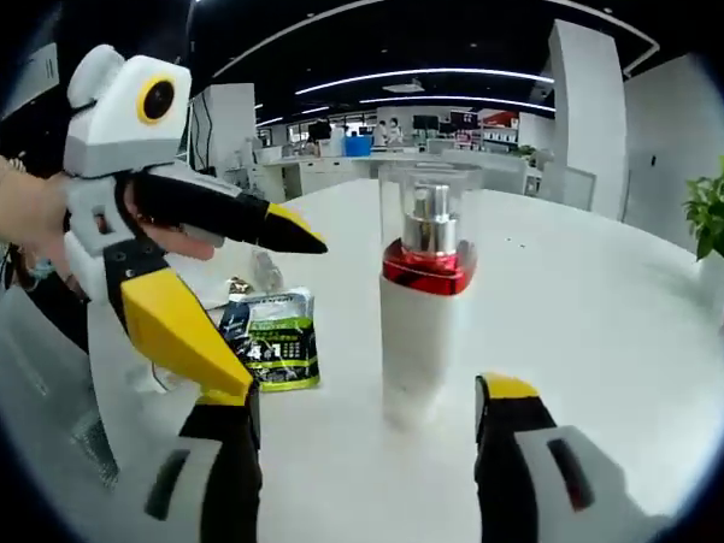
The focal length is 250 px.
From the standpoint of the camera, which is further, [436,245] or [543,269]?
[543,269]

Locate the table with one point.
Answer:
[611,330]

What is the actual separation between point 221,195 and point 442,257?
133 millimetres

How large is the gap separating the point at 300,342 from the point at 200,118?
16.982ft

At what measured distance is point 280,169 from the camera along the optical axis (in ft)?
11.703

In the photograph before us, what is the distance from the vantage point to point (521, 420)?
5.7cm

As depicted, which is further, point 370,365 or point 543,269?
point 543,269

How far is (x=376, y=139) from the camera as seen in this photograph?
15.880 feet

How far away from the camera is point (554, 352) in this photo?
0.620 ft

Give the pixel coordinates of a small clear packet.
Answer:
(262, 271)

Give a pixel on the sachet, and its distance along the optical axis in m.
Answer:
(274, 337), 0.239 m

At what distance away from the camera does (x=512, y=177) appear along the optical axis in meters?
0.928

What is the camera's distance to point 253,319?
0.266 metres

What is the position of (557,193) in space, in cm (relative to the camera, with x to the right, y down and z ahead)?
(128.6, -51.8, 124.7)

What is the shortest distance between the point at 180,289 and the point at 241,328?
21.2 centimetres

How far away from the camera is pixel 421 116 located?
449.0 centimetres

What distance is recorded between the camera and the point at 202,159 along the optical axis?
3704 mm

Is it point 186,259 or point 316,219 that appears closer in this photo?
point 186,259

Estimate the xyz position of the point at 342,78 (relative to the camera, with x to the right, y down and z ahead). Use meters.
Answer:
(-0.410, -3.911, 4.043)

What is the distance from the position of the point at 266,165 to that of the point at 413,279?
149.92 inches
